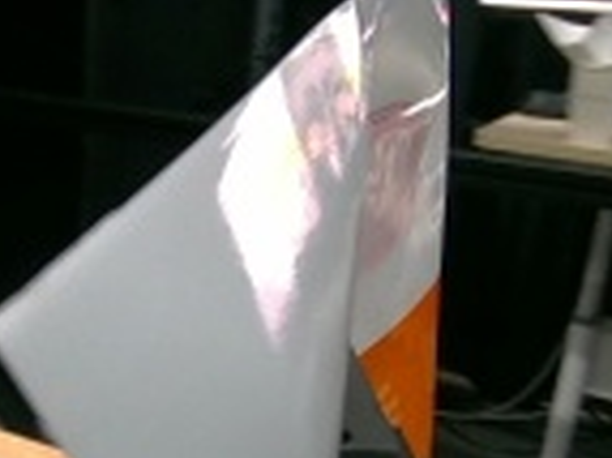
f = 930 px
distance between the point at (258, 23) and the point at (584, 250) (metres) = 0.83
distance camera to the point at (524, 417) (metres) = 2.06
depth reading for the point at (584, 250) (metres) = 1.98
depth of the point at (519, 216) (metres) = 2.02
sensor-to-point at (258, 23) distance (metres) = 2.08
